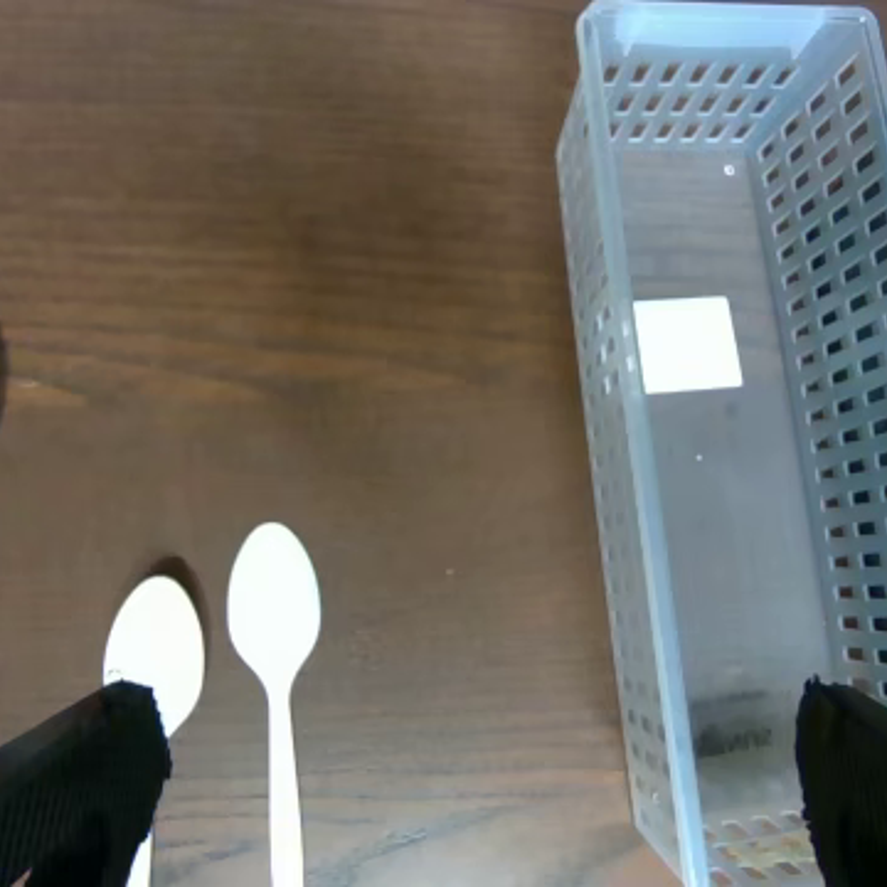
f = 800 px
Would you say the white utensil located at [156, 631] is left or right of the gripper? Left.
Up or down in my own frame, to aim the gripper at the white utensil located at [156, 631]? Down.
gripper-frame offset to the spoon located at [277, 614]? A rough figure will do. 8cm to the left, 14cm down, 19cm forward.
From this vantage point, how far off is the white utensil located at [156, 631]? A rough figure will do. Approx. 32cm.
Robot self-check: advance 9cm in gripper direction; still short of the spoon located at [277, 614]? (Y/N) Y.
